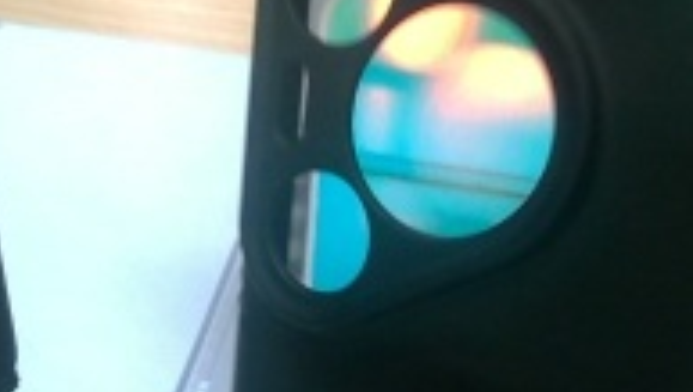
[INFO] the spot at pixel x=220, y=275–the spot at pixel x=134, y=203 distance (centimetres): 4
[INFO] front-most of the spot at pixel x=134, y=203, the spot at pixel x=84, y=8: spot at pixel x=134, y=203
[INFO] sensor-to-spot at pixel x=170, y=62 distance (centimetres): 27
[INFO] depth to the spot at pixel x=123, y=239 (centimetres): 23
